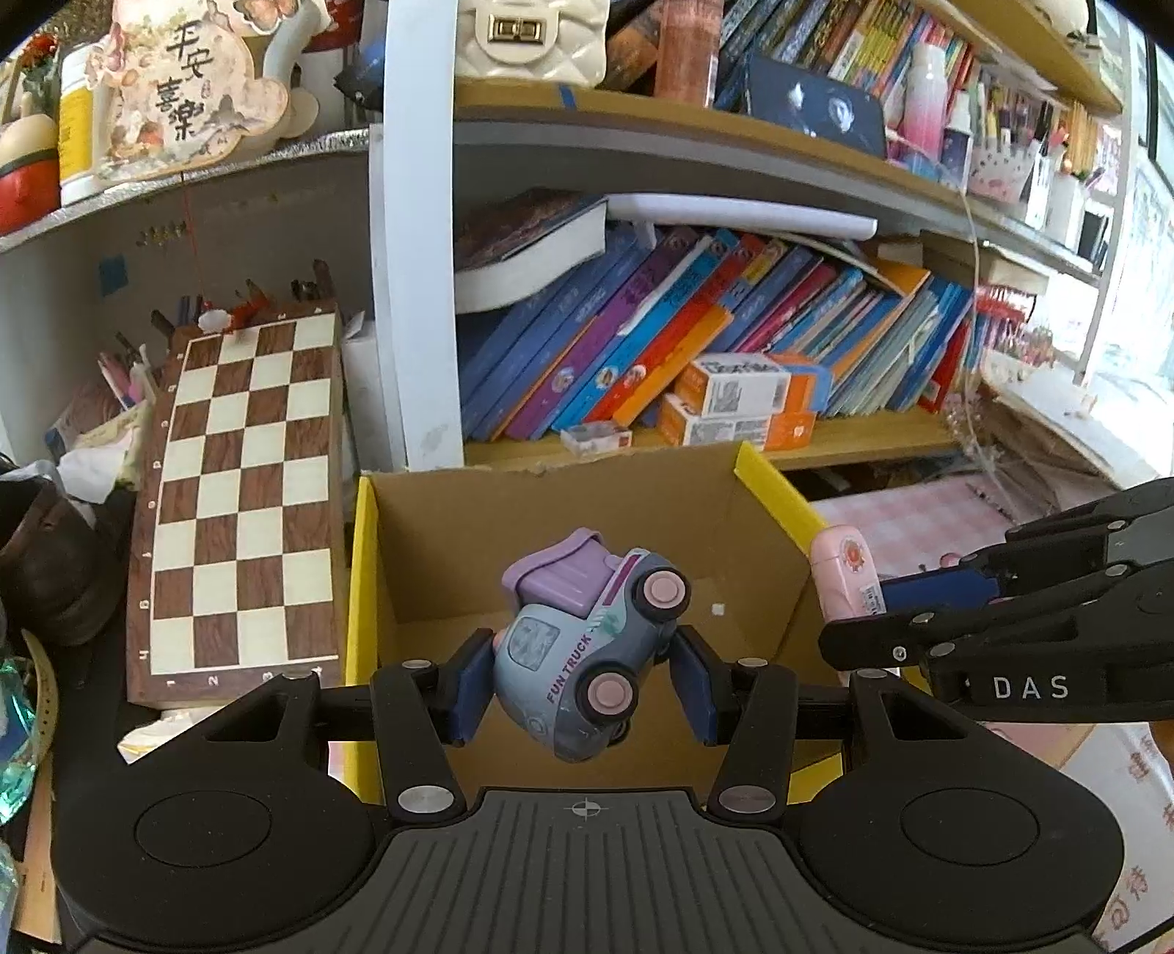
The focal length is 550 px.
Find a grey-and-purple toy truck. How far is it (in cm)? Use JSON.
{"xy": [587, 639], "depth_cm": 12.5}
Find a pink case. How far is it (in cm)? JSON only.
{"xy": [844, 580], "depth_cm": 18.1}
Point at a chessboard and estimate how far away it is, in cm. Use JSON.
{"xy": [235, 500], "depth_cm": 28.6}
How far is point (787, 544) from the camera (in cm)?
30.2
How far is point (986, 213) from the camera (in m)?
0.393
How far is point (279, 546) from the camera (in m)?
0.280
